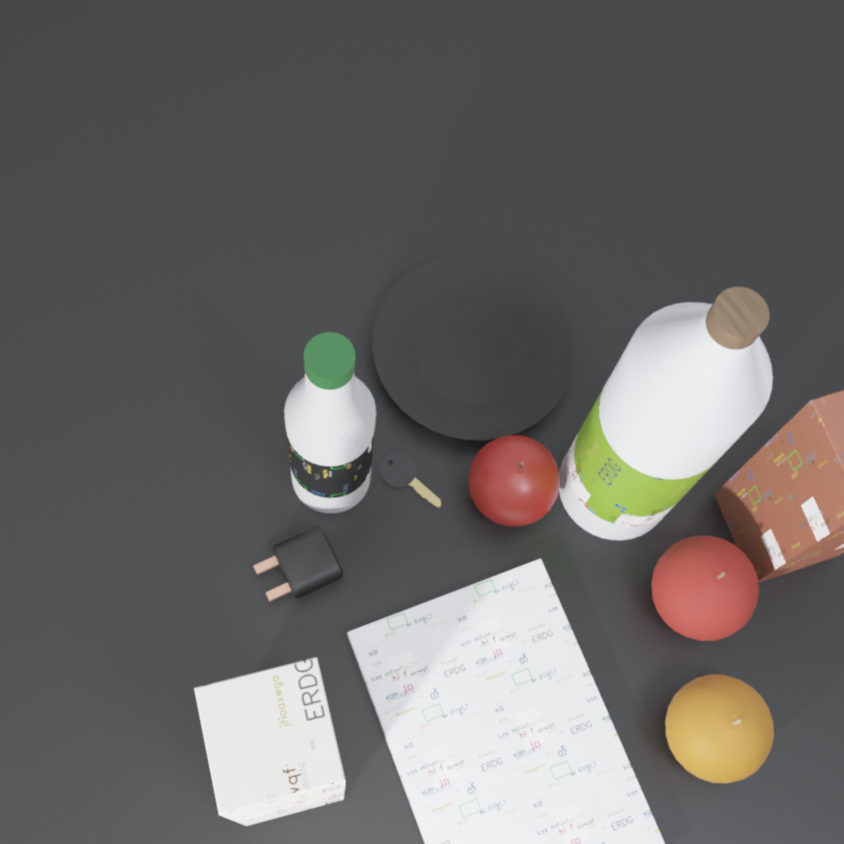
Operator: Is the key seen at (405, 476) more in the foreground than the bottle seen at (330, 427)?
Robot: No
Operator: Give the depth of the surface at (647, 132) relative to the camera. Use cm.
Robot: 104
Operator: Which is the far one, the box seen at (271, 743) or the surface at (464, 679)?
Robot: surface at (464, 679)
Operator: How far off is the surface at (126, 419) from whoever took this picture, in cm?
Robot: 92
